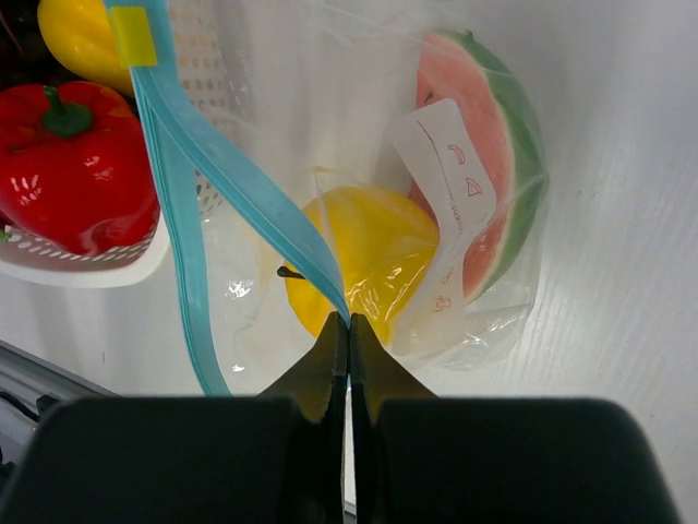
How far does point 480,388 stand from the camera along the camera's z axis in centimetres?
27.9

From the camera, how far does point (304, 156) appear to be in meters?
0.277

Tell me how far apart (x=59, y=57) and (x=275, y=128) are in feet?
0.405

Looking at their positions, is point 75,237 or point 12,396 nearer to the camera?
point 75,237

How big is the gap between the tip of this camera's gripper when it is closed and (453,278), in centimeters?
8.0

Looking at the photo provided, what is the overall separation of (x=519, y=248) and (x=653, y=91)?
0.093 metres

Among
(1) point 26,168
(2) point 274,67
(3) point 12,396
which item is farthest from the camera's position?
(3) point 12,396

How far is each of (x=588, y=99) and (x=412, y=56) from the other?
0.092 meters

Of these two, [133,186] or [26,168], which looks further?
[133,186]

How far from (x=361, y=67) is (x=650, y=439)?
0.272 metres

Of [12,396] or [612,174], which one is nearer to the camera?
[612,174]

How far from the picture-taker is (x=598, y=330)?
23.8cm

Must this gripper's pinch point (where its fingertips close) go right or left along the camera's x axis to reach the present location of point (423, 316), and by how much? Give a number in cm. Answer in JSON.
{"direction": "right", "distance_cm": 3.7}

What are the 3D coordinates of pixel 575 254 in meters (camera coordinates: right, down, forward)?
(0.120, -0.006, 0.230)

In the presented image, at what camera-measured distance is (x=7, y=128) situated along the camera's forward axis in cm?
18.6

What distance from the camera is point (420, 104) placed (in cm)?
22.8

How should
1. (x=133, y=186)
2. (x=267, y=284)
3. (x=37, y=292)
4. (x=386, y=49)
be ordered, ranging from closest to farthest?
1. (x=133, y=186)
2. (x=386, y=49)
3. (x=267, y=284)
4. (x=37, y=292)

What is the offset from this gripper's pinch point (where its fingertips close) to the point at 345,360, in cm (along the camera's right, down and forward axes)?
(0.0, 0.3, -4.8)

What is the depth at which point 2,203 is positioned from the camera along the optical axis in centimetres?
19.1

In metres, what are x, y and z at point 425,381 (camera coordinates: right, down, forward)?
(0.050, 0.079, 0.294)

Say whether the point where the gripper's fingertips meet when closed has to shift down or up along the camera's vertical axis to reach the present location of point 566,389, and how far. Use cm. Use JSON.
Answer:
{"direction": "down", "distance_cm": 5.4}

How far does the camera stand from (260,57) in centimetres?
26.6

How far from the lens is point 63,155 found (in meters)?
0.188

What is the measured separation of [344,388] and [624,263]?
19.7 centimetres

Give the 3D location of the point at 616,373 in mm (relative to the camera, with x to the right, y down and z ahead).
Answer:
(150, 61, 241)

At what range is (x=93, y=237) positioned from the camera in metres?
0.221

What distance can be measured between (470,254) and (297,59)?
6.24 inches
